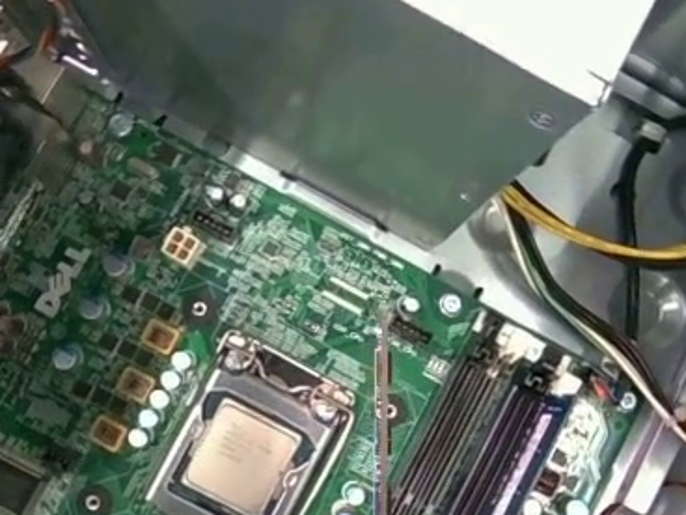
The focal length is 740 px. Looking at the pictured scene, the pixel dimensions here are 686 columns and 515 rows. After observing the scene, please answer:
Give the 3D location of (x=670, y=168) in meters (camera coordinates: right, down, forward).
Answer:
(0.126, -0.034, 0.289)

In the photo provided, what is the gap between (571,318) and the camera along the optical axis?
0.856 feet

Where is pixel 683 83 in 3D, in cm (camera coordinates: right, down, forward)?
(12.6, -6.4, 28.2)

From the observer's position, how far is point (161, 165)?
26.4 cm

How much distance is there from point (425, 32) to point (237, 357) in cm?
15.0

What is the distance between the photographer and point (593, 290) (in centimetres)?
27.9

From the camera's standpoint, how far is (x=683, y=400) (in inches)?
10.46

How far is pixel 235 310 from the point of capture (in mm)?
257

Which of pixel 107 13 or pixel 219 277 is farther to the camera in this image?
pixel 219 277

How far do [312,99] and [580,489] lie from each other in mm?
165

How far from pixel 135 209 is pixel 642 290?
189 millimetres

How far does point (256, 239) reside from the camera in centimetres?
26.2

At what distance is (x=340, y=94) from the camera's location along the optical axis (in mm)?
180

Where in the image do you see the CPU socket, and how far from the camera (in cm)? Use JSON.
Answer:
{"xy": [239, 459], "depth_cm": 24.3}

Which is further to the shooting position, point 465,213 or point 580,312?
point 580,312

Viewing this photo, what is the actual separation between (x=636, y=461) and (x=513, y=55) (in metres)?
0.194

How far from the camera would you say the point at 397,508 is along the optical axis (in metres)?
0.244

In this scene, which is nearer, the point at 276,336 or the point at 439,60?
the point at 439,60
